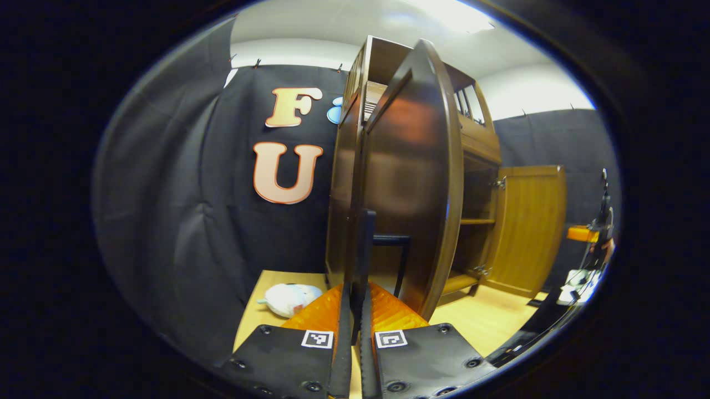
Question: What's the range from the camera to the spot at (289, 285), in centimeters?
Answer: 46.6cm

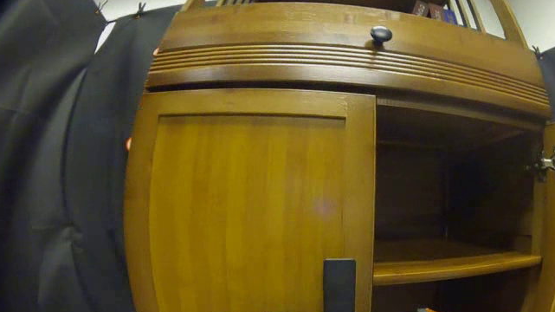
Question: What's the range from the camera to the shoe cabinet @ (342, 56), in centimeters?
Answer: 30.8cm

